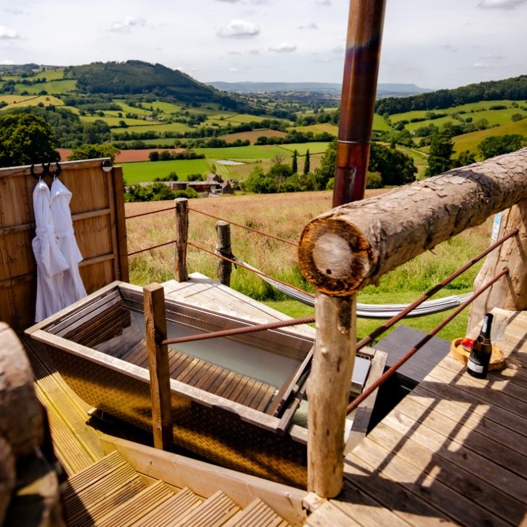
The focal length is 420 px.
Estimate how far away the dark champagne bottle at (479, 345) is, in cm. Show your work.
Edge pixels: (487, 313), (476, 377)
Actual span ≈ 40.1 cm
Apparent span = √((487 − 476)² + (377 − 313)²) = 65 px
Depth = focal length × actual span ÷ apparent span = 420 × 40.1 ÷ 65 = 259.1 cm
